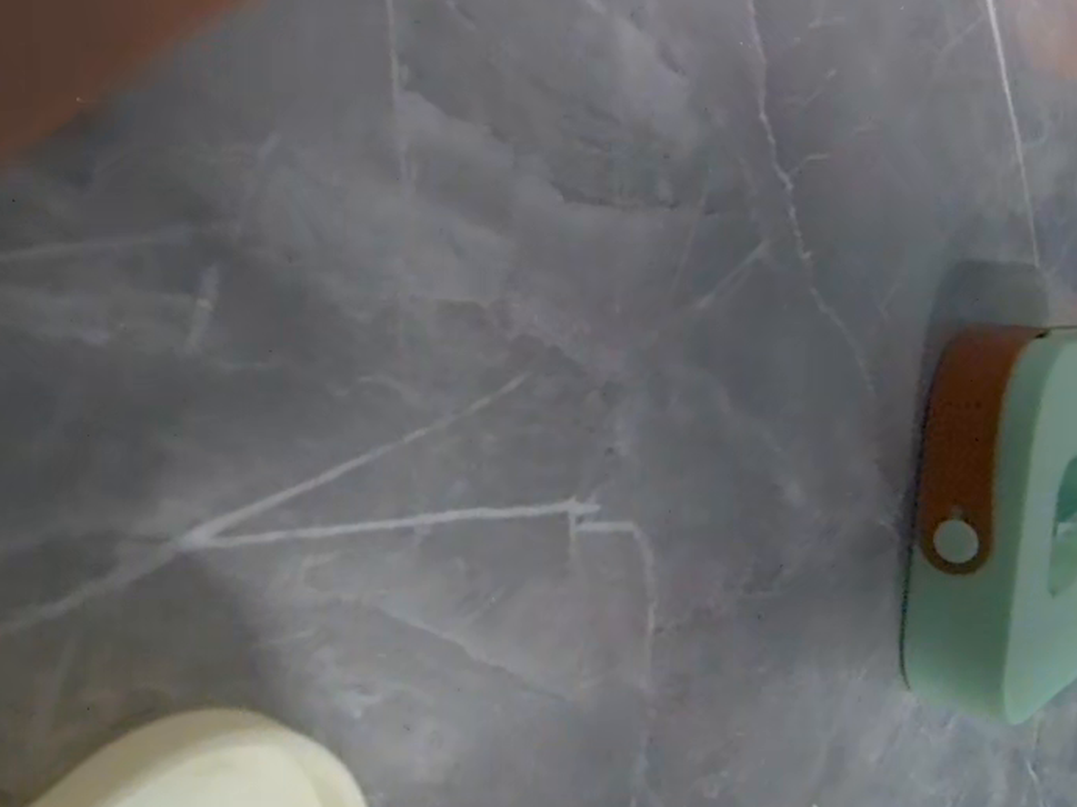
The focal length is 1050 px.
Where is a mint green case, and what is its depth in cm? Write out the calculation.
Location: (1001, 629)
Opposite edges: (975, 714), (1071, 329)
Size in the image = √((1071 - 975)² + (714 - 329)²) = 397 px
Real size ≈ 10.6 cm
Depth = focal length × real size / size in the image = 1050 × 10.6 / 397 = 28.0 cm
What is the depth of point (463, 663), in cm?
17.5
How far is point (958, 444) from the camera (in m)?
0.294
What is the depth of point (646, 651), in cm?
21.3
